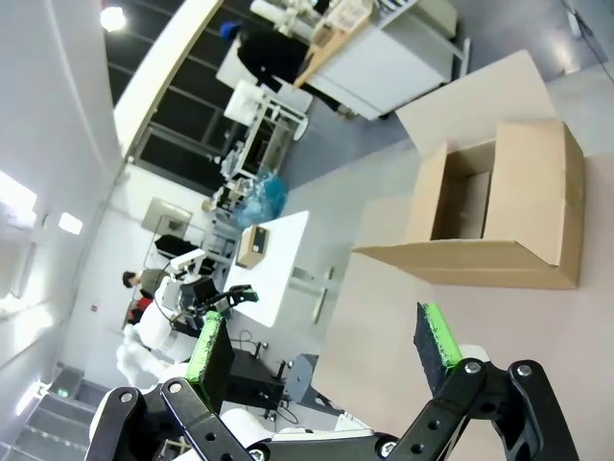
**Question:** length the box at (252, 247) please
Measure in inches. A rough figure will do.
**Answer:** Maybe 10 in.

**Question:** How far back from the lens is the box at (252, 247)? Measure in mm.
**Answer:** Around 1972 mm.

